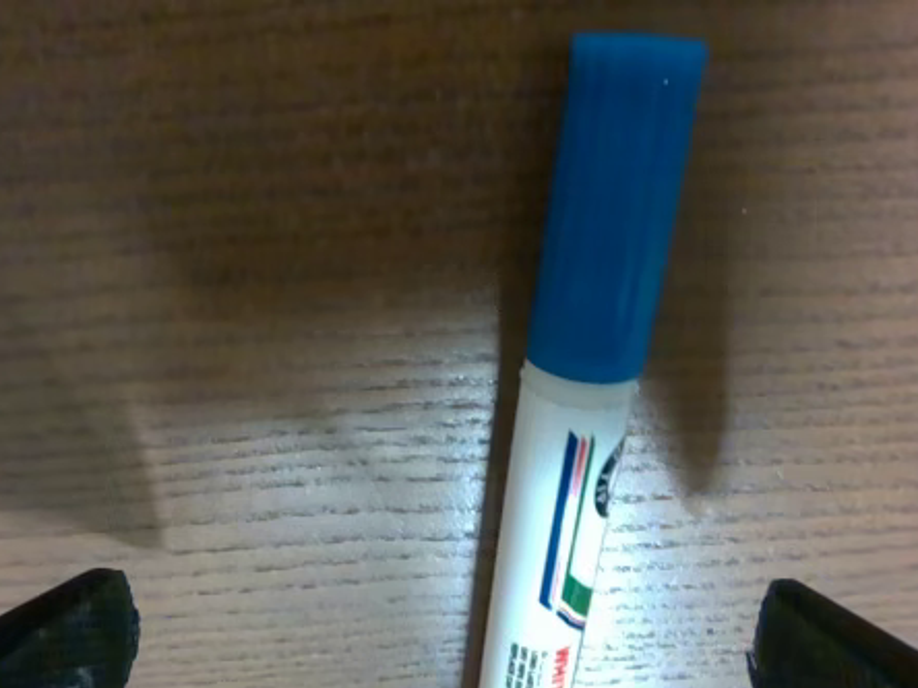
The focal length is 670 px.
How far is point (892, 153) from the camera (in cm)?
9.0
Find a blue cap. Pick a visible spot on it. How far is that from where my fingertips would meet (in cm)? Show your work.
Where the fingertips would meet: pixel (434, 611), depth ~ 9.5 cm
Blue cap: pixel (635, 71), depth ~ 7.2 cm
Ahead = object depth - fingertip depth = 7.2 - 9.5 = -2.3 cm
Right of the fingertips ~ 2.2 cm
Down from the fingertips ~ -6.6 cm
Total distance = sqrt(ahead**2 + right**2 + down**2) = sqrt((-2.3)**2 + 2.2**2 + (-6.6)**2) = 7.3 cm
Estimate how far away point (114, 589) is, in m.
0.09
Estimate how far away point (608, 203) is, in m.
0.08
